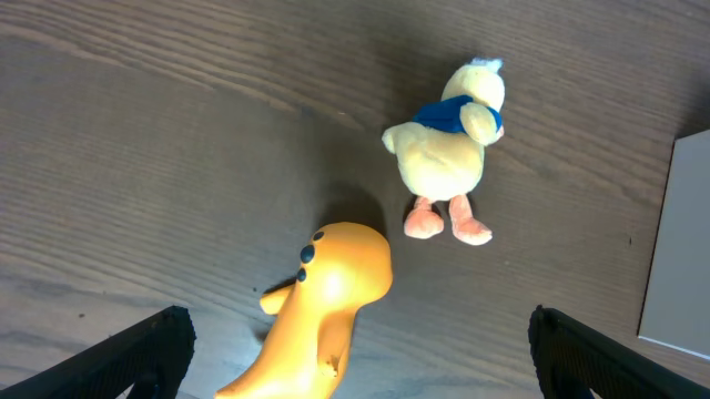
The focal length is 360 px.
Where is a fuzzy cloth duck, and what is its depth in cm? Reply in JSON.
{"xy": [437, 143], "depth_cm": 25.5}
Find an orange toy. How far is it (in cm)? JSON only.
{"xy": [344, 277], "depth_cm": 24.0}
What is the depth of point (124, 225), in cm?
29.5
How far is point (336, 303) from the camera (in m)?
0.238
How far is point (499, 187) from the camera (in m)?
0.321
